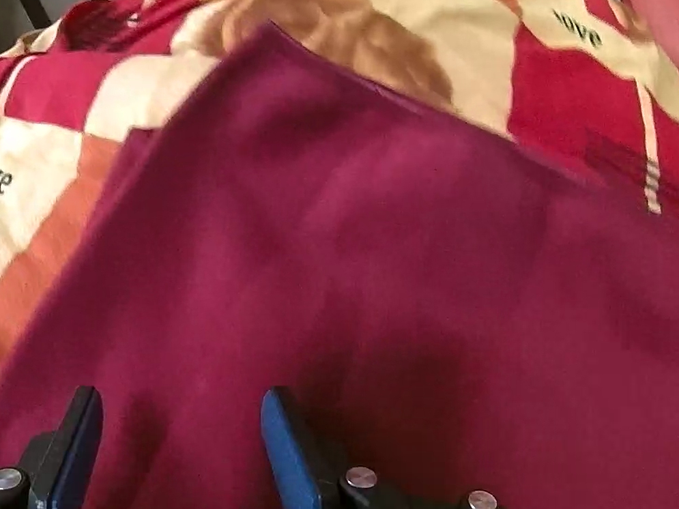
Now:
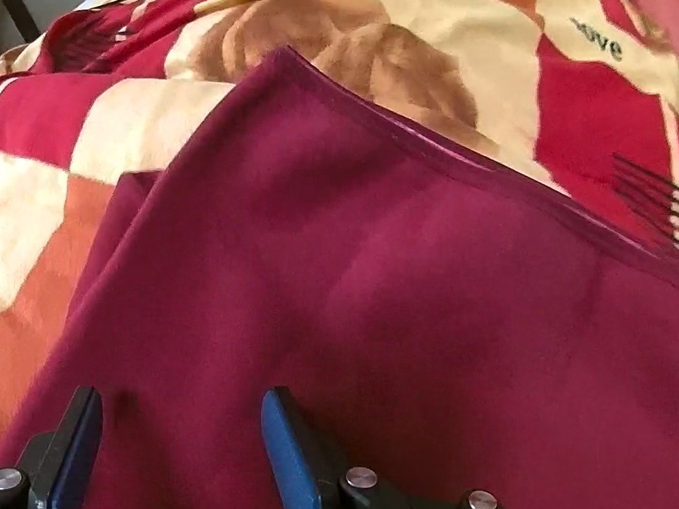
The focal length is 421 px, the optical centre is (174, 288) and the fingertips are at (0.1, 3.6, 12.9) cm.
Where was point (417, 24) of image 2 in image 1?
[398, 12]
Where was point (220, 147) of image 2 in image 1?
[211, 105]
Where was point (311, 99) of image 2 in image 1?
[290, 63]
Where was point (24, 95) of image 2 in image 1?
[41, 71]
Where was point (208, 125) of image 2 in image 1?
[202, 86]
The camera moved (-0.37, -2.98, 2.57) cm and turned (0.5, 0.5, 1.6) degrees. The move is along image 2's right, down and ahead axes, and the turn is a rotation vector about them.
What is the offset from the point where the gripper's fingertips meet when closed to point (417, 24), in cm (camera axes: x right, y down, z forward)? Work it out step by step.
Same point in image 1: (398, 12)
Lens distortion: too large to triangulate
Estimated depth ≈ 19.3 cm
Right of the camera ≈ 15.4 cm
Down from the camera ≈ -16.6 cm
From the fingertips = (right, down, depth) - fingertips = (15.4, -16.6, 19.3) - (0.1, 3.6, 12.9) = (15.3, -20.2, 6.4) cm
Between the fingers? no
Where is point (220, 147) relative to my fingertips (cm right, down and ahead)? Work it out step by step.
Same point in image 1: (211, 105)
Lens distortion: too large to triangulate
Estimated depth ≈ 14.7 cm
Right of the camera ≈ 1.7 cm
Down from the camera ≈ -5.1 cm
From the fingertips = (right, down, depth) - fingertips = (1.7, -5.1, 14.7) - (0.1, 3.6, 12.9) = (1.6, -8.7, 1.8) cm
Between the fingers? no
